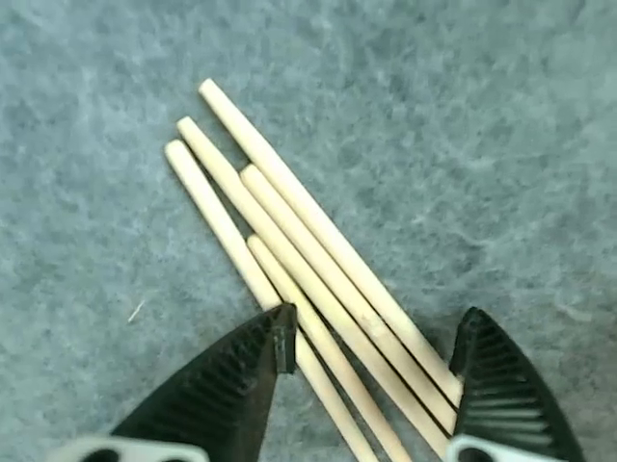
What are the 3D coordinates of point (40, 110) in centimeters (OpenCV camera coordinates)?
(-6.6, -2.9, 10.4)

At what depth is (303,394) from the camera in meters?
0.135

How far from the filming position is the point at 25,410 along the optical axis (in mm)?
137

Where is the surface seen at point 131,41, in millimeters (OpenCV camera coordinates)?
(-42, -43, 98)

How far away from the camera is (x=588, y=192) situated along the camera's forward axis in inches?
4.39

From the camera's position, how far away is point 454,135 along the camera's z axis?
0.348 feet

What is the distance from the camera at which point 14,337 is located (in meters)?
0.127

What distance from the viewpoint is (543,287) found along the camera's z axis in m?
0.121

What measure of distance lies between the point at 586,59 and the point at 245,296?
10.3 cm

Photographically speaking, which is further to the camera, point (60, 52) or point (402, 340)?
point (402, 340)

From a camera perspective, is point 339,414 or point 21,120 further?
point 339,414

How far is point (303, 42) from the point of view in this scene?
99 mm

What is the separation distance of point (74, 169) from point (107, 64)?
0.091 ft

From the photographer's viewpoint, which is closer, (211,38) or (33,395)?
(211,38)

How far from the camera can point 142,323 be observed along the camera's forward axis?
12.5 centimetres

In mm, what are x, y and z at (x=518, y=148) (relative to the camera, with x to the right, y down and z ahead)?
(49, -20, 107)

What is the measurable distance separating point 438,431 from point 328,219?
74 mm

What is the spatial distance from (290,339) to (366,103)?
62mm

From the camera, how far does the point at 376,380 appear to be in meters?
0.131

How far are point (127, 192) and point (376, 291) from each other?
70 millimetres

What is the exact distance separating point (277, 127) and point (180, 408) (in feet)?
0.214
